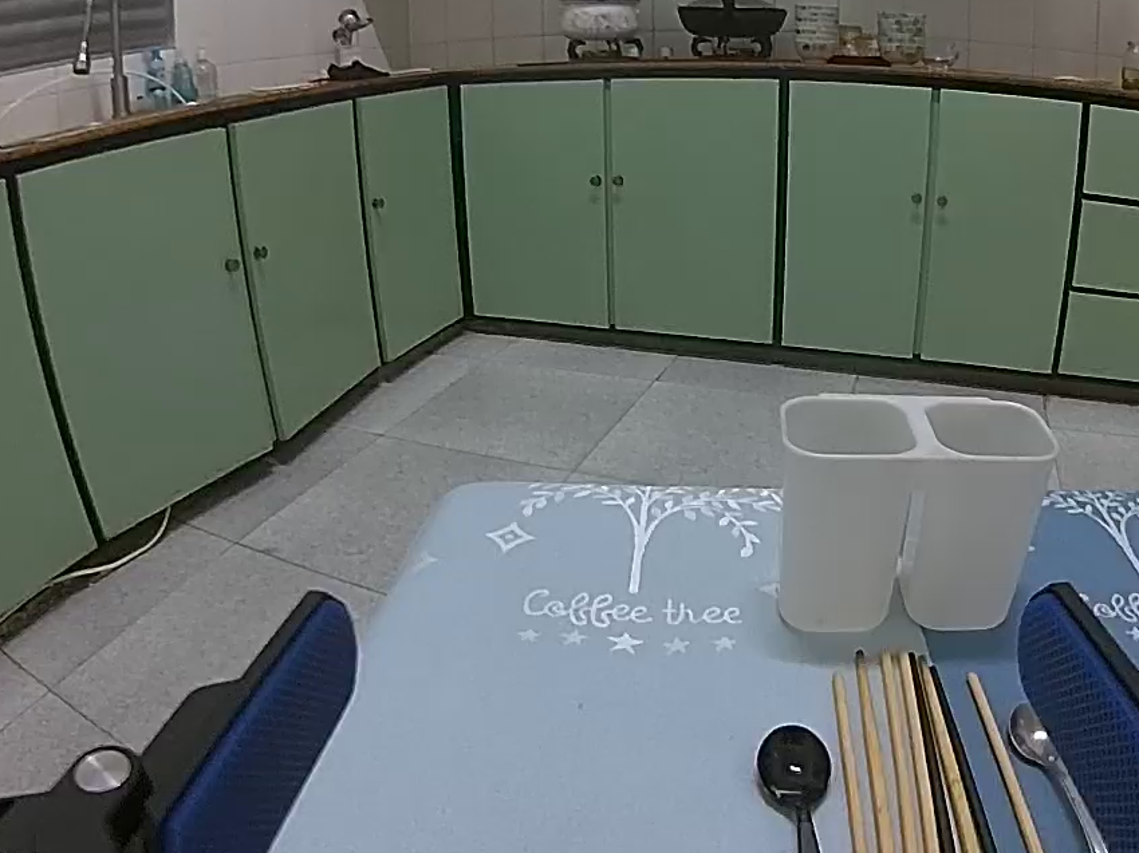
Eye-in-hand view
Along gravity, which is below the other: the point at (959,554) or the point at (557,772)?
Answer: The point at (557,772) is lower.
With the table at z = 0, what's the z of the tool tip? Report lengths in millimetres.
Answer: The tips are 239 millimeters up.
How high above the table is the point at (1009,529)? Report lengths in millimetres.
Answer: It's 74 millimeters up.
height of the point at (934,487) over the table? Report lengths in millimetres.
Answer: It's 101 millimeters up.
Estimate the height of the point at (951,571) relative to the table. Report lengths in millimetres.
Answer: Its height is 44 millimeters.
